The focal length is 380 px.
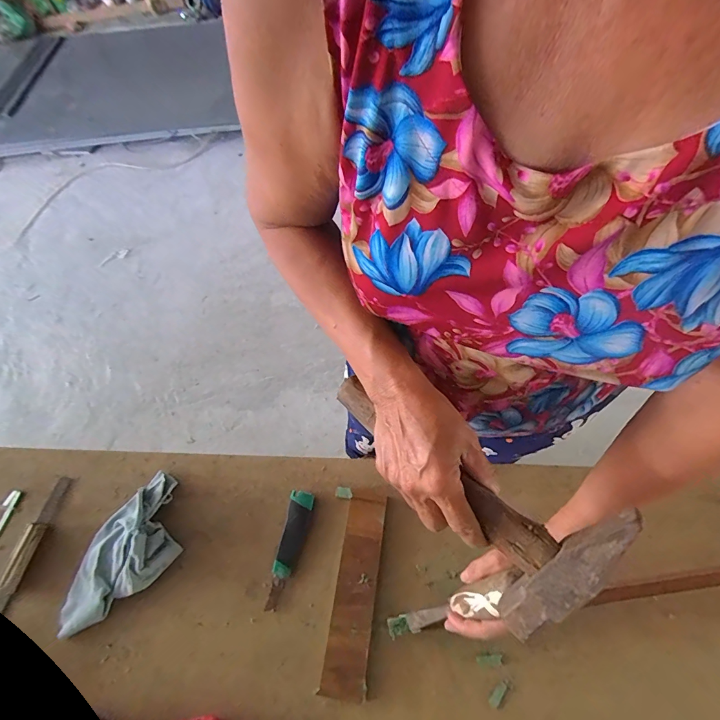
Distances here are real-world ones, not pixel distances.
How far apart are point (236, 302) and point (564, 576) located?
4.797 feet

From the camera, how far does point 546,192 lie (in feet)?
0.59

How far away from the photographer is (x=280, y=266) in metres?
0.34

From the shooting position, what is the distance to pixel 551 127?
0.17 m

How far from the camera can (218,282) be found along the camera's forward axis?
1.56 metres

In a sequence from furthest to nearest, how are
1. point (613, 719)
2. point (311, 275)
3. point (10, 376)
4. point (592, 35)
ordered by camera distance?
point (10, 376) → point (613, 719) → point (311, 275) → point (592, 35)

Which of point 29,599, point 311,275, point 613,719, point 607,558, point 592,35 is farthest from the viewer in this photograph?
point 29,599

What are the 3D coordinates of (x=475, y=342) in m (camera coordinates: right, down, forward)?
(0.080, -0.012, 0.263)

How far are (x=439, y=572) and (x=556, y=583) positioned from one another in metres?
0.33

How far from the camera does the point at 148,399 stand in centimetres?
128.9

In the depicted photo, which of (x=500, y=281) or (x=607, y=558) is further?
(x=607, y=558)

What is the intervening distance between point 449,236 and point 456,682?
0.58m

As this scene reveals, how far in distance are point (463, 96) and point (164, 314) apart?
154.4 cm

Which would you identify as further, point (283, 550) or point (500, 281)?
point (283, 550)

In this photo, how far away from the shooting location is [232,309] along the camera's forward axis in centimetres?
151.2

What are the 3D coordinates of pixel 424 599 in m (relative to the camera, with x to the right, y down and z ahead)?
(0.093, 0.348, 0.548)

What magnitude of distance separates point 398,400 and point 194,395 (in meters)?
1.18

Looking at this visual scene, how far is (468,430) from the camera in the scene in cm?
30.4

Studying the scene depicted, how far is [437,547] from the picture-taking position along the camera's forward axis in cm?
57.6

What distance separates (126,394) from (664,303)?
4.861ft

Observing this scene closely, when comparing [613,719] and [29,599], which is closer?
[613,719]

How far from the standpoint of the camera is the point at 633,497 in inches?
13.58

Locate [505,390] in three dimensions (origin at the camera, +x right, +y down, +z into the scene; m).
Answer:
(0.125, 0.026, 0.323)
